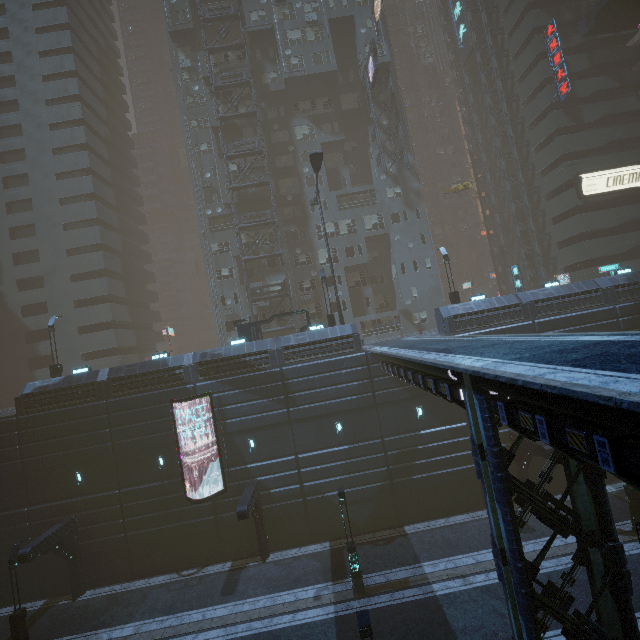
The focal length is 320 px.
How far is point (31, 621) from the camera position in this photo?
19.1 meters

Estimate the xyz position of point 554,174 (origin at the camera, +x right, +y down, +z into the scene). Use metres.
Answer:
(27.11, -16.82, 37.00)

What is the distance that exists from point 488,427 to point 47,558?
28.5m

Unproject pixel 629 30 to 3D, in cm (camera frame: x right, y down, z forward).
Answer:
(3524, -3296, 3644)

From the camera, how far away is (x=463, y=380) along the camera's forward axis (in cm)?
955

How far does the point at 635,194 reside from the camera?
3666 centimetres

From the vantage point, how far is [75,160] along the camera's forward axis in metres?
37.0

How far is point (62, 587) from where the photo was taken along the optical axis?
2102 cm

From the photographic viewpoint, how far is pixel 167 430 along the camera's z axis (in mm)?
21609

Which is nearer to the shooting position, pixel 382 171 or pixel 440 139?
pixel 382 171

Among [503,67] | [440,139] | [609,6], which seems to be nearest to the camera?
[609,6]

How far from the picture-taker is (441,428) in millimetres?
21922

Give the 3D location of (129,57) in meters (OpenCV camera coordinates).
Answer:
(-42.64, -58.75, 71.62)

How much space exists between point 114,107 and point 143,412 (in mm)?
46638

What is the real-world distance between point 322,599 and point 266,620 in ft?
9.65

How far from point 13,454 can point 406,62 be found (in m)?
84.0

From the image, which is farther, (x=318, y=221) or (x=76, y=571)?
(x=318, y=221)

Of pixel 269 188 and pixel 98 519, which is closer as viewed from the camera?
pixel 98 519

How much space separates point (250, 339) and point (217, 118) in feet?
85.8

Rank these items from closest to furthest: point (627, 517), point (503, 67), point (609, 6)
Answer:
point (627, 517) < point (609, 6) < point (503, 67)

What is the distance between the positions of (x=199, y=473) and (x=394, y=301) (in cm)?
2874

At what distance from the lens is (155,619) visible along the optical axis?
17.5 m

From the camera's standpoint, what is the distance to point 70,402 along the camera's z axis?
21875 millimetres
